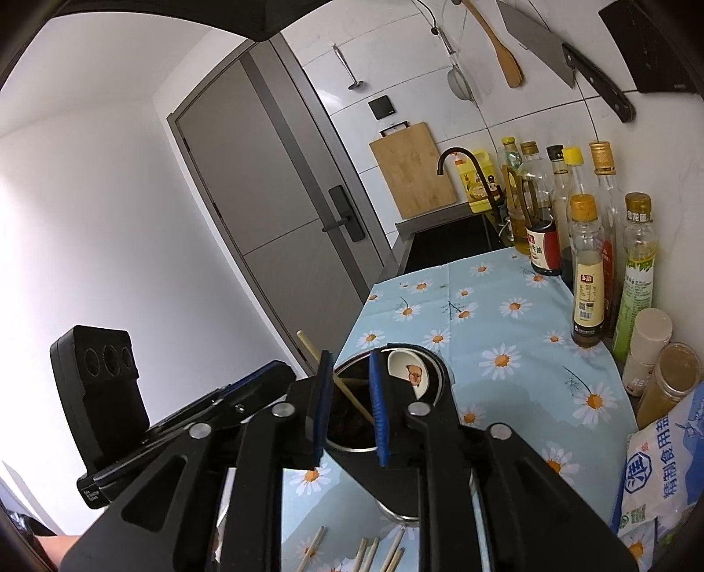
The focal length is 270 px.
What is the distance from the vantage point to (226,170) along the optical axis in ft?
4.248

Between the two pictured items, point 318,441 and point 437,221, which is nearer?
point 318,441

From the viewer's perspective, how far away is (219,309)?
1466 mm

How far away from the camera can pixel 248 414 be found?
133 millimetres

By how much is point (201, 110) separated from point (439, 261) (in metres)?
1.518

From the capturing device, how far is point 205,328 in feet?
4.445

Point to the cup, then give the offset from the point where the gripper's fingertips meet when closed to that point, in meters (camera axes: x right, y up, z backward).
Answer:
(436,366), offset (0.061, -0.016, -0.050)

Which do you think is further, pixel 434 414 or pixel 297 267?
pixel 297 267

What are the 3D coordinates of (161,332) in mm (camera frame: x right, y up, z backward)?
(-943, -204, -1110)

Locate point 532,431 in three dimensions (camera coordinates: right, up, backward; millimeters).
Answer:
(203, -154, -218)

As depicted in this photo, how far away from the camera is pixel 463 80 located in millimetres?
649

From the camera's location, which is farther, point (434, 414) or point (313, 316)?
point (313, 316)

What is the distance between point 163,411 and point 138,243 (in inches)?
33.61

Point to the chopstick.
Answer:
(341, 386)

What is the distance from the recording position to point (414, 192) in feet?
3.449

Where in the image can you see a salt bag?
[660,475]

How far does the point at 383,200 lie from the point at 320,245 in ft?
1.353

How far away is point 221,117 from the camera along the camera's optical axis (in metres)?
1.130

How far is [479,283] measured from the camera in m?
0.535

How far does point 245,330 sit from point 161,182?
106.4 cm
